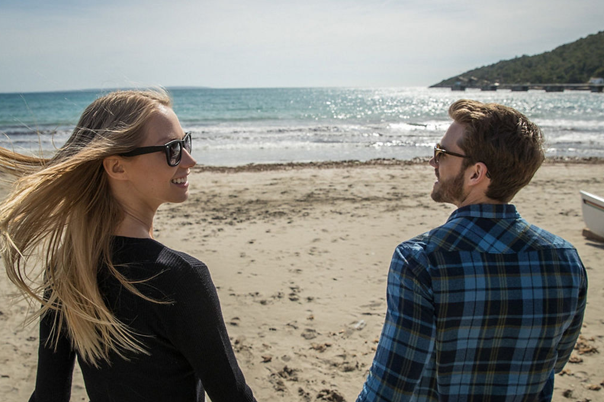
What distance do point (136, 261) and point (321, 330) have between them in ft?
11.4

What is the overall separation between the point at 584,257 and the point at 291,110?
149 feet

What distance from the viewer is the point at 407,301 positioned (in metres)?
1.37

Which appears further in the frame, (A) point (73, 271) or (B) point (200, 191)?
(B) point (200, 191)

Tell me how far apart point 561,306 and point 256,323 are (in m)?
3.70

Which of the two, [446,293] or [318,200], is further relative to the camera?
[318,200]

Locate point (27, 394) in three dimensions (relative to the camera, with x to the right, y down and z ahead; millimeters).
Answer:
(-2205, 1553, 3740)

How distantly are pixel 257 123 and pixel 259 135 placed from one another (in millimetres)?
8437

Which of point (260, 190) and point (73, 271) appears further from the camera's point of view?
point (260, 190)

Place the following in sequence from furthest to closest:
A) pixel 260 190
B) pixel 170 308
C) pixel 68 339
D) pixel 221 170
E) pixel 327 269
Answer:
1. pixel 221 170
2. pixel 260 190
3. pixel 327 269
4. pixel 68 339
5. pixel 170 308

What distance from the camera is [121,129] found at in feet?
5.03

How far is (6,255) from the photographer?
1.67m

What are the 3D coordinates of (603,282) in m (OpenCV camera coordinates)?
(3.56, 0.96, 5.76)

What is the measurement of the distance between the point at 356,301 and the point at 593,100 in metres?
70.3

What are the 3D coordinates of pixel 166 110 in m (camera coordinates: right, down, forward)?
(-0.47, -0.31, 1.63)

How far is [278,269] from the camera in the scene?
615 cm

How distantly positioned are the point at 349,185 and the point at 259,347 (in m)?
7.47

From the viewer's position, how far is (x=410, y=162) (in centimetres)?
1599

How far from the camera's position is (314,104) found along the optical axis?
69.0 metres

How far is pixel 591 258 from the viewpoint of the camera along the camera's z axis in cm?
655

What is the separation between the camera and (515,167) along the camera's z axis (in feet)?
5.01

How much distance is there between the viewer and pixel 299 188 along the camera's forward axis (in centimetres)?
1126

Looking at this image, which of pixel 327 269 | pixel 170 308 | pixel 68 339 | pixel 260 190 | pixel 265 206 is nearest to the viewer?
pixel 170 308
